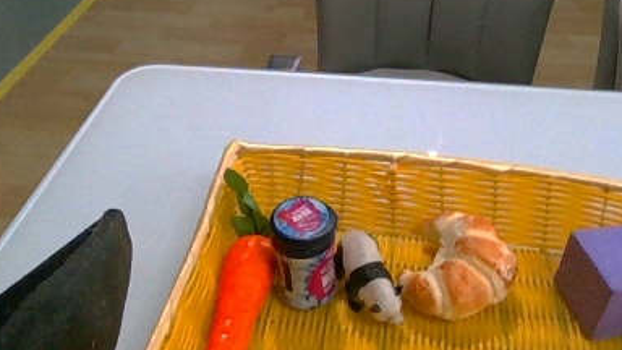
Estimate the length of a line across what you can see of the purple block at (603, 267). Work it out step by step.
Actual span ≈ 8.0 cm
Edge pixels: (598, 226), (613, 337)
Span in pixels = √((613 - 598)² + (337 - 226)²) = 112 px
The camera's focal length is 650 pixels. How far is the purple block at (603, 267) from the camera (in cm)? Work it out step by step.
Distance = focal length · actual span / span in pixels = 650 · 8.0 / 112 = 46.4 cm
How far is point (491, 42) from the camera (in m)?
1.081
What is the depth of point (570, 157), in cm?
69.0
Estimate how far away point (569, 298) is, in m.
0.498
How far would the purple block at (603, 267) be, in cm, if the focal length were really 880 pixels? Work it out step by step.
Distance = focal length · actual span / span in pixels = 880 · 8.0 / 112 = 62.9 cm
